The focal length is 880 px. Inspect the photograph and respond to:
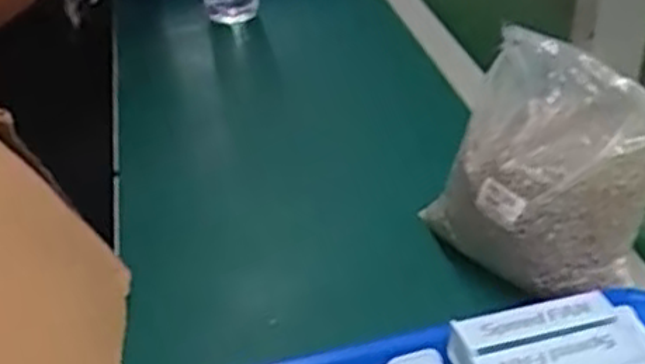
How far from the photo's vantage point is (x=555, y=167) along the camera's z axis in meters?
0.586

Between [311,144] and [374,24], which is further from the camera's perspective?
[311,144]

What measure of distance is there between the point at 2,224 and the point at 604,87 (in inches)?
16.99

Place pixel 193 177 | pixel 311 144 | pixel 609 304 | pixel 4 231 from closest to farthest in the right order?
pixel 609 304 → pixel 4 231 → pixel 193 177 → pixel 311 144

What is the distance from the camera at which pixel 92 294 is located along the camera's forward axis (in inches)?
26.21

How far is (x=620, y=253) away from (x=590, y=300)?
6.7cm

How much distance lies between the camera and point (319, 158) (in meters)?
1.208

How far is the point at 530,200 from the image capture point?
583mm

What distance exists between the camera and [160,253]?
3.009 ft

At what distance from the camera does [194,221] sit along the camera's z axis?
2.997 feet

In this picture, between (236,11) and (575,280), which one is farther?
(236,11)

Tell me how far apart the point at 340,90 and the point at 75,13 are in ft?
1.342

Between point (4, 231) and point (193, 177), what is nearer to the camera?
point (4, 231)

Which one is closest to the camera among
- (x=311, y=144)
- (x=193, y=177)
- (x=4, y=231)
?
(x=4, y=231)

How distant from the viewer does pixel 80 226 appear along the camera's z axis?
2.076 ft

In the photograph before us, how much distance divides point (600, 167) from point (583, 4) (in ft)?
0.409

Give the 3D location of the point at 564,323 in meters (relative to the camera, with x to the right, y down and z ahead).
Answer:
(0.146, 0.086, 0.527)

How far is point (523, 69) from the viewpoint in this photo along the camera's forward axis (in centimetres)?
63.8

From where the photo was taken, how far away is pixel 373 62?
1100 millimetres

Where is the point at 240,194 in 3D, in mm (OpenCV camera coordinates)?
(-85, 13, 926)

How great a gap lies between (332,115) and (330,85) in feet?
0.138

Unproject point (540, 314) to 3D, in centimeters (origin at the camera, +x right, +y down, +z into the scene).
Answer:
(13.4, 8.1, 53.6)
